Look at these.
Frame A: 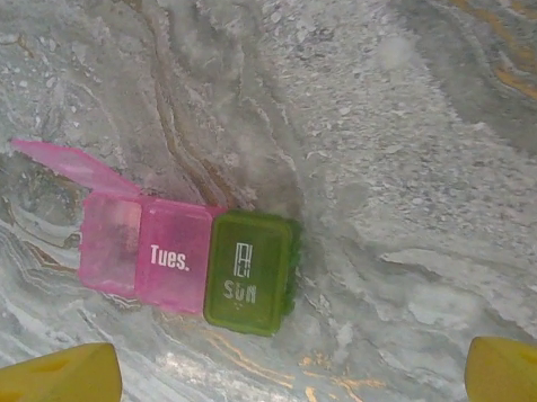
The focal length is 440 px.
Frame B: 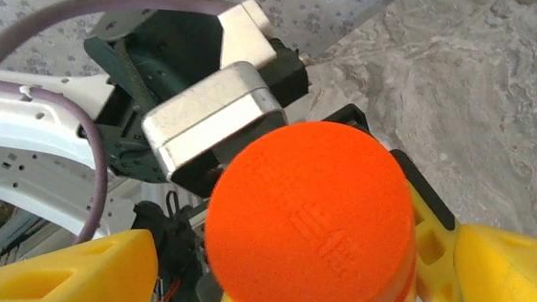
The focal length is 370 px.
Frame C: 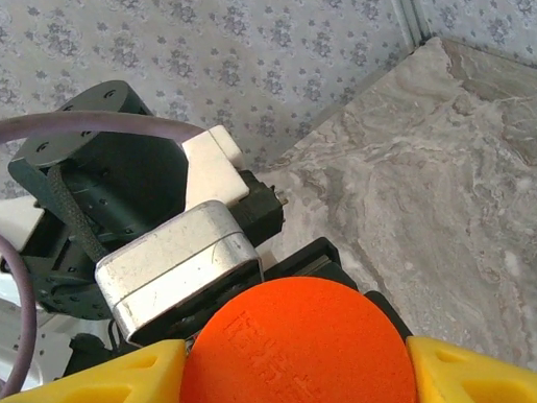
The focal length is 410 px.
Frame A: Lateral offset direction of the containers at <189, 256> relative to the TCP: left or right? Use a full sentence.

Compared with the jaws, the containers at <189, 256> are off to the left.

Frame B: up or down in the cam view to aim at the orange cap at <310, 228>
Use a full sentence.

Seen from the hand camera, aiming at the orange cap at <310, 228> calls for a shift up.

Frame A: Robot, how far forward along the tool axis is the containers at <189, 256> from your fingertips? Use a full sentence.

The fingertips would draw level with the containers at <189, 256> after a forward move of 6.5 cm.

